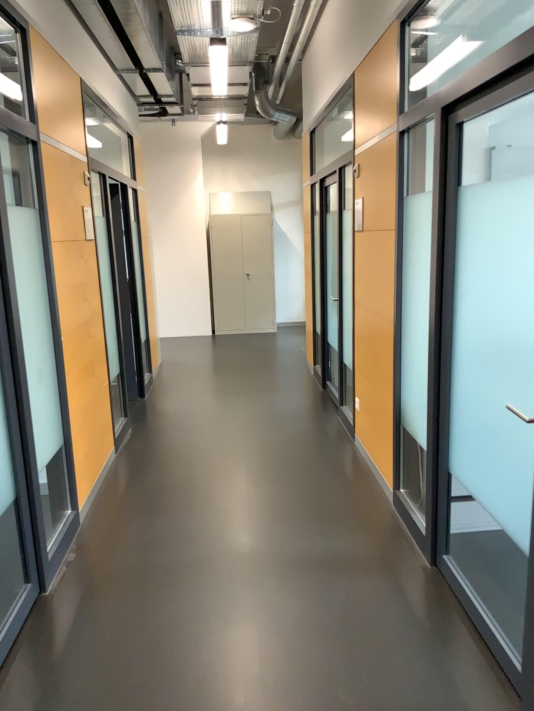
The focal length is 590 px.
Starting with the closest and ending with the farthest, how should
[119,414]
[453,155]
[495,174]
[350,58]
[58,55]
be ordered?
1. [453,155]
2. [58,55]
3. [495,174]
4. [350,58]
5. [119,414]

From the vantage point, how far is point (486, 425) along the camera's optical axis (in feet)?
7.29

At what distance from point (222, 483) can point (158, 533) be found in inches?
27.4

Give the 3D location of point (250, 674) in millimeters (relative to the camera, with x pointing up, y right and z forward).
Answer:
(-1196, -57, 2158)

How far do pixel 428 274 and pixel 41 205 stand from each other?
1908mm

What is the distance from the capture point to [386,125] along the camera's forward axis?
3.40 meters

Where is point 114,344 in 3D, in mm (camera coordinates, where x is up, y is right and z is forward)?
(26, -1187, 4621)

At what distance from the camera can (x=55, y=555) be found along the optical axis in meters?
2.89

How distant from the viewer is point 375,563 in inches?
112

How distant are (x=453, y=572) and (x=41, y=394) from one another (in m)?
2.04

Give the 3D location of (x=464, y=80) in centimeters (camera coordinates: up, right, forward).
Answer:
(92, 68, 204)

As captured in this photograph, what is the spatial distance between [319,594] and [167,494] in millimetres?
1375

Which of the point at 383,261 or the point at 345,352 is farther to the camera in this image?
the point at 345,352

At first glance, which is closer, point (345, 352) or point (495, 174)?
point (495, 174)

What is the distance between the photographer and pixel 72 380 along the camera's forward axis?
3.26m

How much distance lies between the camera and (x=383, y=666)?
2.18 meters

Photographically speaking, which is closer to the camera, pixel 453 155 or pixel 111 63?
pixel 453 155

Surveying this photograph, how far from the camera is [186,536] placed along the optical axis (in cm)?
317

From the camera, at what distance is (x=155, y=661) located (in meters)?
2.25

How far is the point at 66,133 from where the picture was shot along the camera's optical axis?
329 centimetres

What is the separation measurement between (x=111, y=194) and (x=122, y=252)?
1.57ft

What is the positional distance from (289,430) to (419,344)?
1901 millimetres

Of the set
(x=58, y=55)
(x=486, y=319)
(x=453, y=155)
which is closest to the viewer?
(x=486, y=319)
